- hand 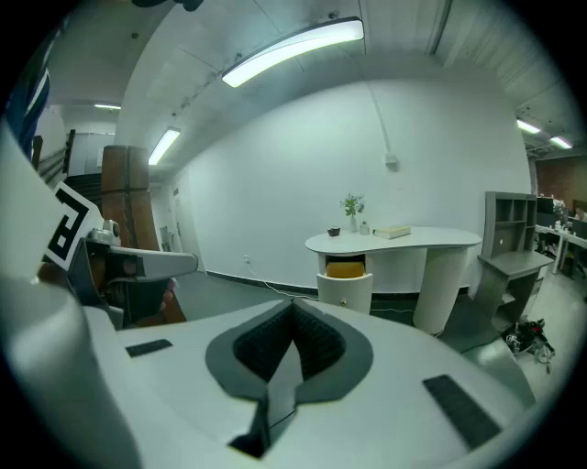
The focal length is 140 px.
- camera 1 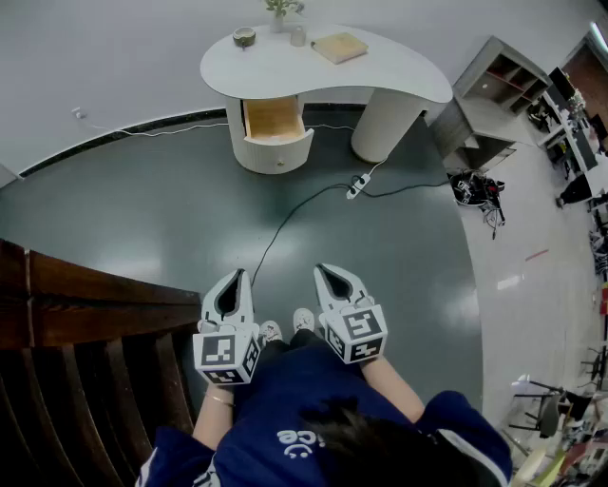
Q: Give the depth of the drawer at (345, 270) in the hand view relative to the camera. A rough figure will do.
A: 0.9 meters
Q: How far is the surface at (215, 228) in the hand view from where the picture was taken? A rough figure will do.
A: 2.0 meters
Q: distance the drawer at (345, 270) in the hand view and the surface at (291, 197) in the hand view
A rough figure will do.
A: 0.9 meters
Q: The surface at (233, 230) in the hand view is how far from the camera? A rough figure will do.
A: 1.8 meters
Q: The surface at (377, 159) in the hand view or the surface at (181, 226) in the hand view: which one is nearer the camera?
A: The surface at (377, 159) in the hand view
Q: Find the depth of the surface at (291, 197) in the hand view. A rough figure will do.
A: 1.4 meters
